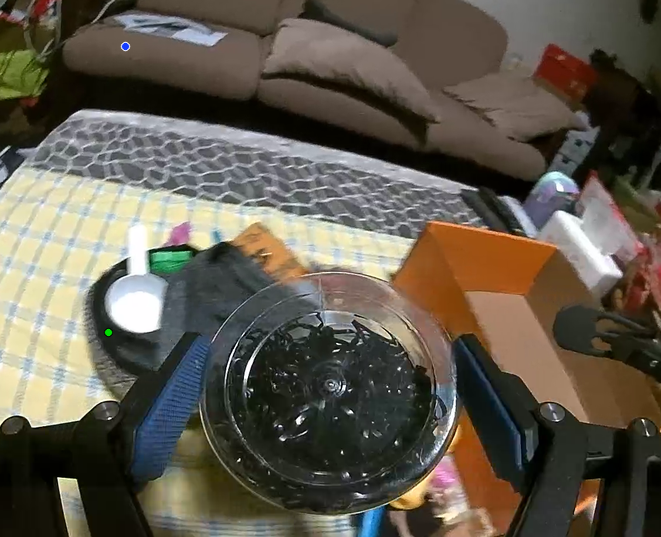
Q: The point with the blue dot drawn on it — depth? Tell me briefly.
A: Looks like 0.722 m.
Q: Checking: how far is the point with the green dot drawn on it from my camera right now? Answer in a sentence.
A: I'd estimate 0.191 m.
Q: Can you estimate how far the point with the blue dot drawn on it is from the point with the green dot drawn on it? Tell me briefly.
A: Around 0.921 m, point to point.
